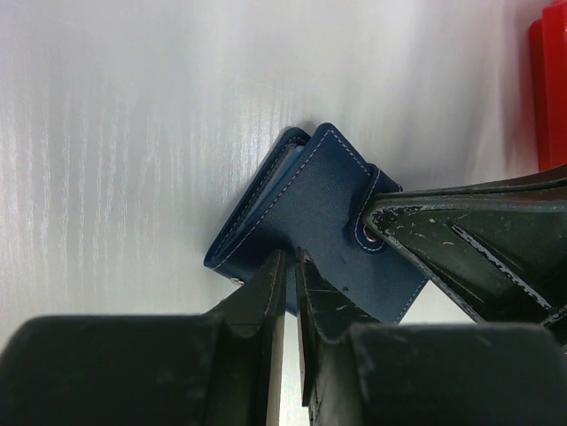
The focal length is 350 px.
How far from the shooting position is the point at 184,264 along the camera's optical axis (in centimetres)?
14.7

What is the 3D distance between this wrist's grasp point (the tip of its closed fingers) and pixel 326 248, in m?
0.02

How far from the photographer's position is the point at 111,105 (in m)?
0.12

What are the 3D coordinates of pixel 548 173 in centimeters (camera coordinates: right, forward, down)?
(11.0, 14.4, -1.7)

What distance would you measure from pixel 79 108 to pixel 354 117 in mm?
115

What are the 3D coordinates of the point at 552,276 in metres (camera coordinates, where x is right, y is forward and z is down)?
(0.106, 0.137, 0.025)

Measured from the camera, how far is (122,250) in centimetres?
13.5

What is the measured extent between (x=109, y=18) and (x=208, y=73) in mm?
36

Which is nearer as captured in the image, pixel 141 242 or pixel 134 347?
pixel 134 347

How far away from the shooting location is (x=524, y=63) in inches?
8.13

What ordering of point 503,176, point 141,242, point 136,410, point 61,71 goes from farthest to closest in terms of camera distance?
point 503,176
point 141,242
point 61,71
point 136,410

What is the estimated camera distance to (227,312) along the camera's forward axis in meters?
0.08

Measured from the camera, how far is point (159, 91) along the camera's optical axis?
127mm

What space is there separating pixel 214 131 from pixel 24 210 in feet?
0.24

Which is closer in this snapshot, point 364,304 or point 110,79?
point 110,79

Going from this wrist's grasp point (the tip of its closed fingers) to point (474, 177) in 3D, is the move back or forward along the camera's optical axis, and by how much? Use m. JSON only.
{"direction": "forward", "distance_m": 0.062}

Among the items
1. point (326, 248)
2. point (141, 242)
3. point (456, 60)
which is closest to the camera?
point (141, 242)

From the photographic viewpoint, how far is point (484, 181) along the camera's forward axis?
21.6cm

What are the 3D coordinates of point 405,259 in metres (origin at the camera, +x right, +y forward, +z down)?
(0.062, 0.183, 0.024)

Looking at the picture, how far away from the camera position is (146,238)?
0.452ft

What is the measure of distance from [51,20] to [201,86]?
0.164 feet

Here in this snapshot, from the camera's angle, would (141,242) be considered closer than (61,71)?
No

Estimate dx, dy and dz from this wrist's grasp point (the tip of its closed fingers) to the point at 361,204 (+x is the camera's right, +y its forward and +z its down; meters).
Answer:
(0.034, 0.013, -0.023)

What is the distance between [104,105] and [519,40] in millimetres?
225

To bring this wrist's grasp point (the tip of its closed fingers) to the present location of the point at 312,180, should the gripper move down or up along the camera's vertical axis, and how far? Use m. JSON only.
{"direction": "up", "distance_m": 0.033}

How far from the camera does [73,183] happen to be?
0.12 m

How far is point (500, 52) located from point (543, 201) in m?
0.12
